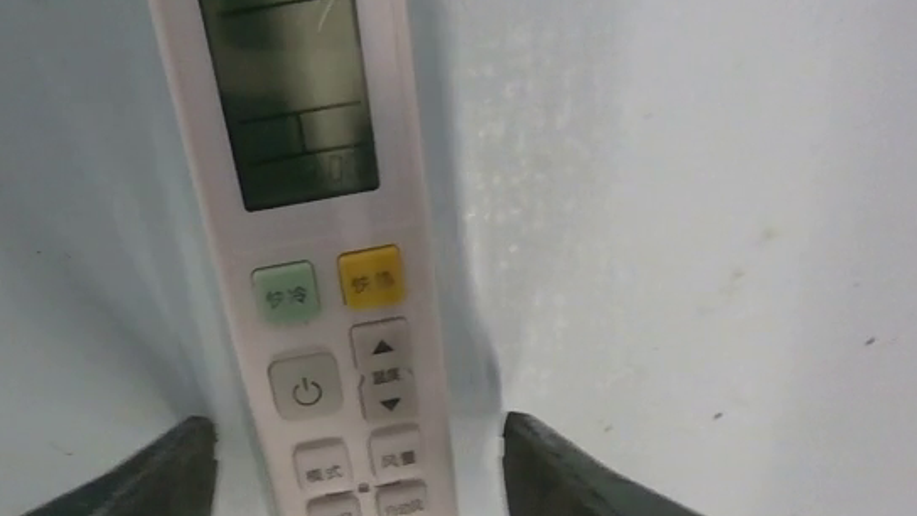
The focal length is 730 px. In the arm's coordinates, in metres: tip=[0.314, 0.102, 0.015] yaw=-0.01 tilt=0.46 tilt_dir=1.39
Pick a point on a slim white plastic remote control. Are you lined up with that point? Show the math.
Slim white plastic remote control: at (339, 365)
Going straight down, the gripper lands at: (357, 431)
Offset right in the image ≈ -0.004 m
Offset up in the image ≈ 0.025 m
Image right, in the arm's axes = (cos(yaw), sin(yaw)) = (cos(-0.01), sin(-0.01)) = (1.000, -0.010)
Image up, in the arm's axes = (-sin(yaw), cos(yaw)) = (0.010, 1.000)
Move = offset right × image right + offset up × image up = -0.004 × (1.000, -0.010) + 0.025 × (0.010, 1.000) = (-0.004, 0.025) m
Target = tip + move = (0.314, 0.102) + (-0.004, 0.025) = (0.310, 0.127) m
Distance to move = √((-0.004)² + 0.025²) = 0.025 m
Lined up (within 0.02 m)? 0.025 ≥ 0.02, so no
